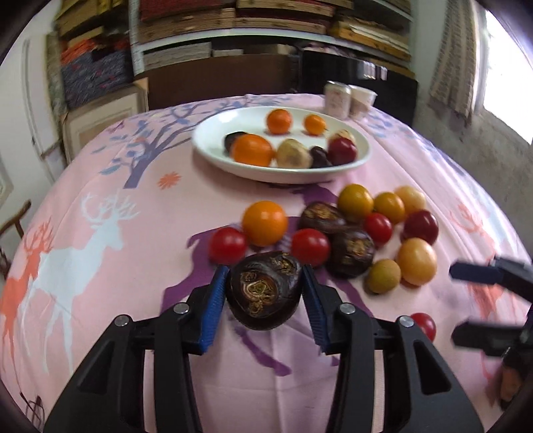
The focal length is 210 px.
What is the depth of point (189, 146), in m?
0.298
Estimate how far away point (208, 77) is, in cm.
89.7
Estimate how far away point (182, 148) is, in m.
0.295
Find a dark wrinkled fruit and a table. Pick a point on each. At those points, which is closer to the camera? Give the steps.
Dark wrinkled fruit: at (265, 289), depth ≈ 10.2 cm
Table: at (117, 282), depth ≈ 13.6 cm
Depths: 10.2 < 13.6
Closer to the camera: dark wrinkled fruit
